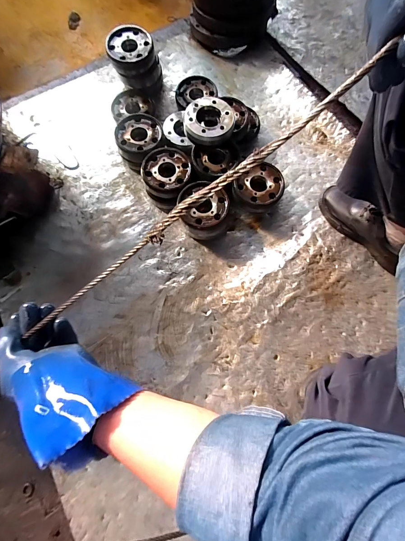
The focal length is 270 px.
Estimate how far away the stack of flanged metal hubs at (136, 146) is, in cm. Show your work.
Endpoints: (156, 119), (122, 158)
True size: about 13.7 cm
Apparent size = sqrt((156 - 122)^2 + (158 - 119)^2) = 52 px
Distance from the camera = focal length * true size / apparent size = 270 * 13.7 / 52 = 71.1 cm
